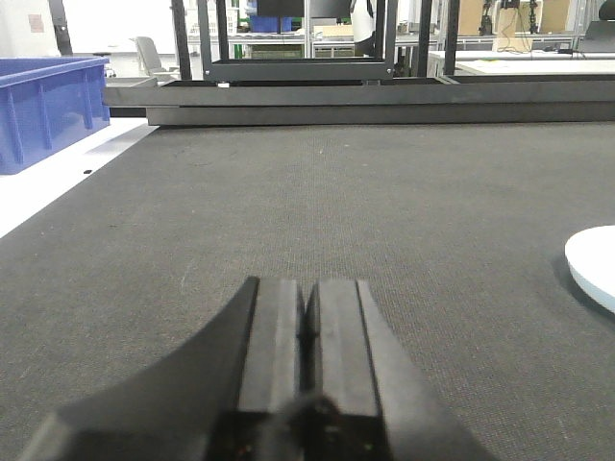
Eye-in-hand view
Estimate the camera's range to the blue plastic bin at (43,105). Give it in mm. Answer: 879 mm
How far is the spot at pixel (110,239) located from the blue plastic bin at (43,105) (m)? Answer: 0.514 m
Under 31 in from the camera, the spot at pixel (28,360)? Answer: Yes
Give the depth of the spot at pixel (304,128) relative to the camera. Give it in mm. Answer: 982 mm
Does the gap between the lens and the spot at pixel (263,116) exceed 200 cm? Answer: No
